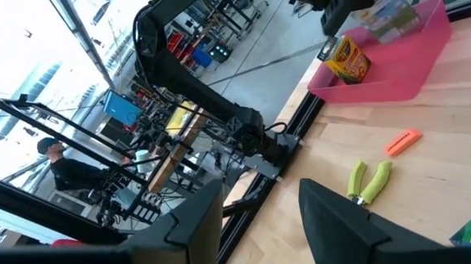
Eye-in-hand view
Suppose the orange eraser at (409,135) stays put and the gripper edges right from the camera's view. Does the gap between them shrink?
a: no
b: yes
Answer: b: yes
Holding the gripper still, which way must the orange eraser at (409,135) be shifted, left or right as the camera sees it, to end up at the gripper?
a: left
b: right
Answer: a: left
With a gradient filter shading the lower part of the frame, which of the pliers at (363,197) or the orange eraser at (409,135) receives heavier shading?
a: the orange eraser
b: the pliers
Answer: b: the pliers
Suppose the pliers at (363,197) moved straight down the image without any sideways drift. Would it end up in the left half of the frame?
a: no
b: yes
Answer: a: no
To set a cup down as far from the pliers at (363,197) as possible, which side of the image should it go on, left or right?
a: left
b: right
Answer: a: left
